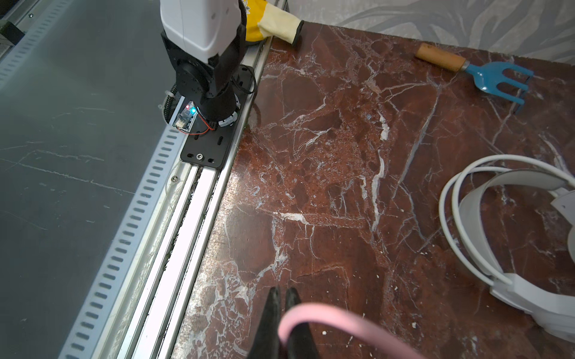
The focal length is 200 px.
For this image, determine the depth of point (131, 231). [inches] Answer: approximately 11.6 inches
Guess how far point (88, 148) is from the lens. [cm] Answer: approximately 33.7 centimeters
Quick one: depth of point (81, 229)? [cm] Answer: approximately 29.6 centimeters
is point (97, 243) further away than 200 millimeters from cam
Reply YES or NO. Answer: YES
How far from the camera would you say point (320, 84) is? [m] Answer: approximately 0.379 meters
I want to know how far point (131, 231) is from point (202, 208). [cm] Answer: approximately 10.4 centimeters
